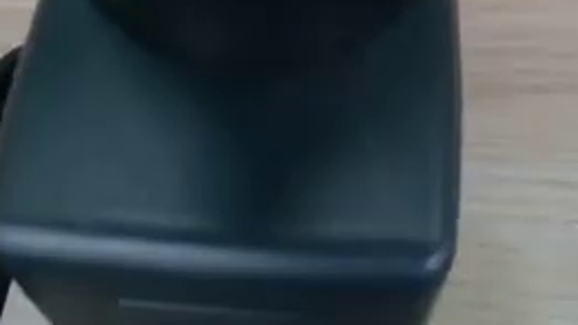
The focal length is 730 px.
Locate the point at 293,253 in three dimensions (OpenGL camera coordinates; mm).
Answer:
(0, -7, -61)

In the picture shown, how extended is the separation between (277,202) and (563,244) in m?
0.124

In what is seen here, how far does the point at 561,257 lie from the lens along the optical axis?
0.544 ft

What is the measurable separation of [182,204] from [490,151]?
0.130 m

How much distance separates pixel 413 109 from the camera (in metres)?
0.065

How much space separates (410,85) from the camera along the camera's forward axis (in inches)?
2.60

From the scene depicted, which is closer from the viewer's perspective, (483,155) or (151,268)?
(151,268)

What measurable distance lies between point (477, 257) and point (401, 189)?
109mm

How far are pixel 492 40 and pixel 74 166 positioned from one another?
0.154m

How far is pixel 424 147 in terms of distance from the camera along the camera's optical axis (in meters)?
0.064

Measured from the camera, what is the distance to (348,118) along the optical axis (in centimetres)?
6.5

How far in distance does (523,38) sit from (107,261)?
16.1 centimetres

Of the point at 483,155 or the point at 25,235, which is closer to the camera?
the point at 25,235

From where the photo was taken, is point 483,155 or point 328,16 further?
point 483,155

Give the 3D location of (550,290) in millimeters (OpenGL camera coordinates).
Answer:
(57, -28, -162)

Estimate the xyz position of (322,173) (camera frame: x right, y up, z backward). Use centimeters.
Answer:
(0.3, -0.1, -6.3)

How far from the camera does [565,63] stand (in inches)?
7.55

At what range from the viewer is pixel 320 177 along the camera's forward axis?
6.3 centimetres

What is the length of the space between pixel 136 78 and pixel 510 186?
0.127m

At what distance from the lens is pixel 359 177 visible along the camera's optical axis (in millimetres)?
63

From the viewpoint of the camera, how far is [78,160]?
64 mm
